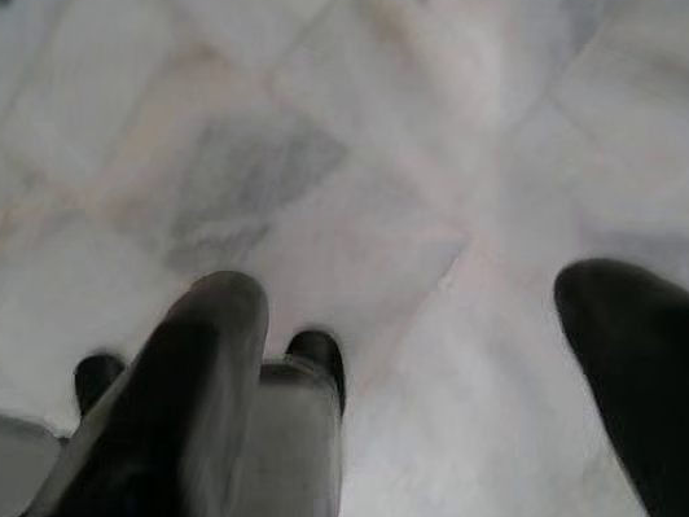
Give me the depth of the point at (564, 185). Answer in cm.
62.2

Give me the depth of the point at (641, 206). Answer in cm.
62.2

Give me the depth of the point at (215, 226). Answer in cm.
62.1

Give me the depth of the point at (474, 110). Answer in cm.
62.4

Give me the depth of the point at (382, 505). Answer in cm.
60.5

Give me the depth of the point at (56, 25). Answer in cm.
64.0

